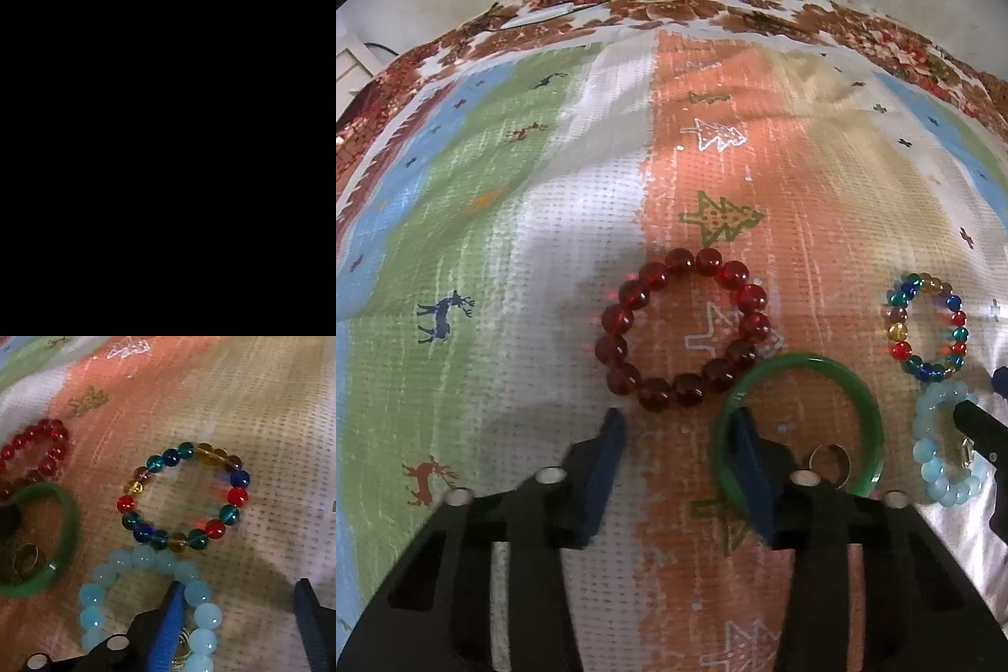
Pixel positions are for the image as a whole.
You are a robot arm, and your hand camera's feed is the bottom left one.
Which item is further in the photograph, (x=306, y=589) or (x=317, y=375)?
(x=317, y=375)

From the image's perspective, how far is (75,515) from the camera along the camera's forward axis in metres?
0.155

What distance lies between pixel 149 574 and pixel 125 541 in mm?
22

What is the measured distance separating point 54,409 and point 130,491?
0.405 feet

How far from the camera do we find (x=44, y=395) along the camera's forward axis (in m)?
0.229

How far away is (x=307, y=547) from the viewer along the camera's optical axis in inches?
4.45

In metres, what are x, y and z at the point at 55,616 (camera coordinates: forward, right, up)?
(0.129, -0.060, -0.054)

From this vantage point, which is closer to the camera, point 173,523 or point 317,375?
point 173,523

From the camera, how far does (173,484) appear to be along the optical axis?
5.83 inches

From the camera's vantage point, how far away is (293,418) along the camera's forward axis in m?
0.150

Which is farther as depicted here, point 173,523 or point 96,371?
point 96,371

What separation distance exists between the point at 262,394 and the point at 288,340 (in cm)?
8.7

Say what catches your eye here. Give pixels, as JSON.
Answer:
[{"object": "light blue bead bracelet", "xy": [90, 594]}, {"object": "gold ring", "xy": [28, 559]}, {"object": "dark red bead bracelet", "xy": [10, 452]}, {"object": "green bangle", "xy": [69, 519]}, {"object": "multicoloured bead bracelet", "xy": [237, 495]}]

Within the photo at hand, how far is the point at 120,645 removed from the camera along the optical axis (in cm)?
7.8

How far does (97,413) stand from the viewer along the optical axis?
0.649 feet

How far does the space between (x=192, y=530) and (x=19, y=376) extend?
0.285 m

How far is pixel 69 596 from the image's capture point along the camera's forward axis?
0.133 m

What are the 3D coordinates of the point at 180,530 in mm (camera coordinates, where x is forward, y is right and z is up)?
(134, 6, -12)
